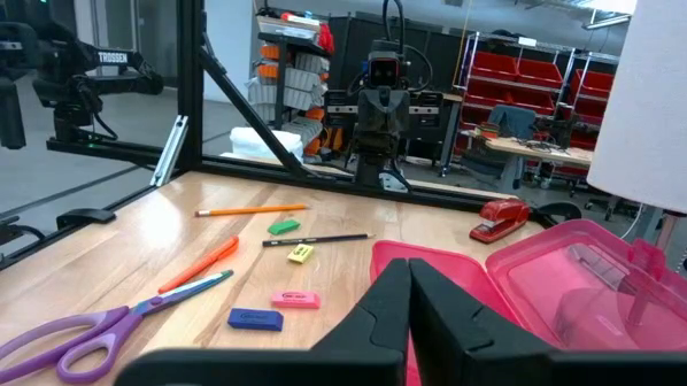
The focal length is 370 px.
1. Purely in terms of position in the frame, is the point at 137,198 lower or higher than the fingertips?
higher
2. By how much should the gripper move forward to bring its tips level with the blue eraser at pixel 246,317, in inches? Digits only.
7.7
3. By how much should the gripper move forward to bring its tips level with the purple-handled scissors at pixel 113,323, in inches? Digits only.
6.4
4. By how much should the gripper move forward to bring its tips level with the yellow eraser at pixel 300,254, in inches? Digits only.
13.2
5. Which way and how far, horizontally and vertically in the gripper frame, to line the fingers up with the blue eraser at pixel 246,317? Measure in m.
0.128 left, then 0.162 down
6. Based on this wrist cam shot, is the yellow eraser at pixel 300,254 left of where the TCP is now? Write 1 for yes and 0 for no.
1
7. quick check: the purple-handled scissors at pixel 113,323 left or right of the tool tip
left
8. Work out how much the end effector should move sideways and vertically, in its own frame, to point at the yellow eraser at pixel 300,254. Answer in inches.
4.0 left, then 6.6 down
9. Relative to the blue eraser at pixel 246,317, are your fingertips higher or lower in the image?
higher
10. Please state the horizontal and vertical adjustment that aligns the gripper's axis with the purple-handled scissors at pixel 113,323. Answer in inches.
9.0 left, then 5.7 down
